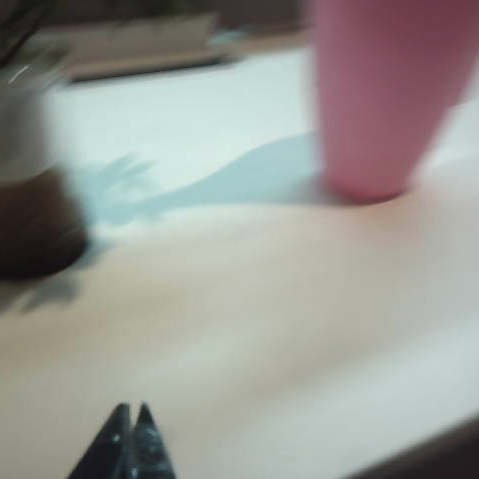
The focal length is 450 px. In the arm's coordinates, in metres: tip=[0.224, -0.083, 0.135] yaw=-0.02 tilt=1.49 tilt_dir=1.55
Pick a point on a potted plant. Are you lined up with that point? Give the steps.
Potted plant: at (16, 216)
Going straight down, the gripper lands: below the picture
Error right in the picture ≈ -0.097 m
Error up in the picture ≈ 0.188 m
Picture right, in the arm's axes = (cos(yaw), sin(yaw)) = (cos(-0.02), sin(-0.02)) = (1.000, -0.020)
Picture up, in the arm's axes = (-sin(yaw), cos(yaw)) = (0.020, 1.000)
Move = error right × picture right + error up × picture up = -0.097 × (1.000, -0.020) + 0.188 × (0.020, 1.000) = (-0.093, 0.190) m
New position = tip + move = (0.224, -0.083) + (-0.093, 0.190) = (0.131, 0.107) m
Length of the move = √((-0.093)² + 0.190²) = 0.212 m
Lined up (within 0.02 m)? 0.212 ≥ 0.02, so no
